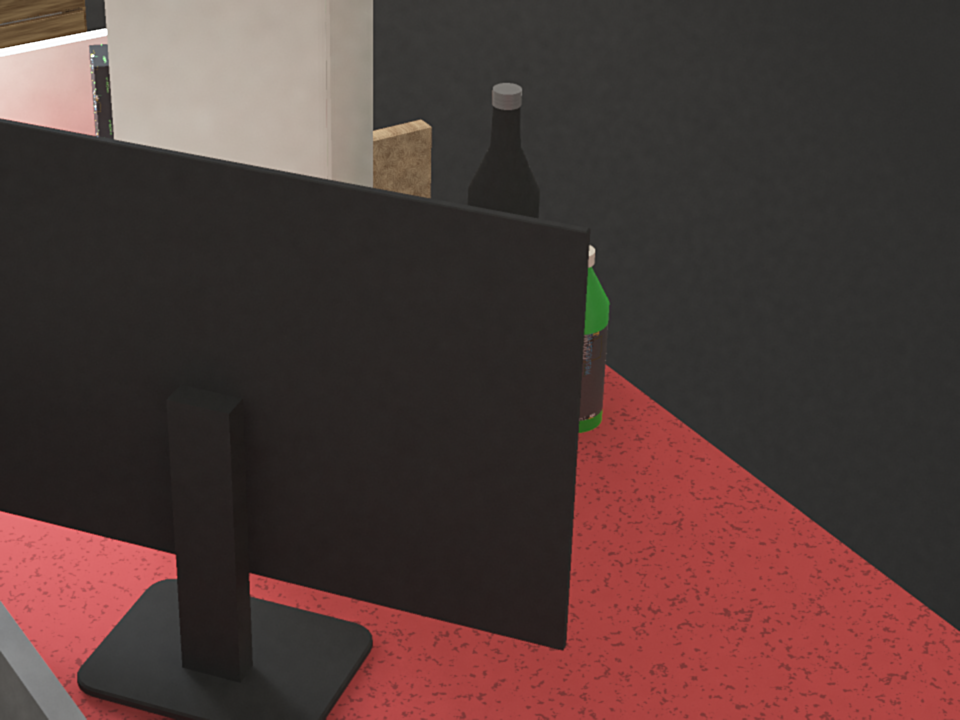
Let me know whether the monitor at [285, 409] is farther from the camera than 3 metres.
no
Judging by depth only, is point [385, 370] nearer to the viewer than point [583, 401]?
yes
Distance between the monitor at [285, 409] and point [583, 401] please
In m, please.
roughly 0.54 metres
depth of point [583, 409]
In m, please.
roughly 2.15 metres
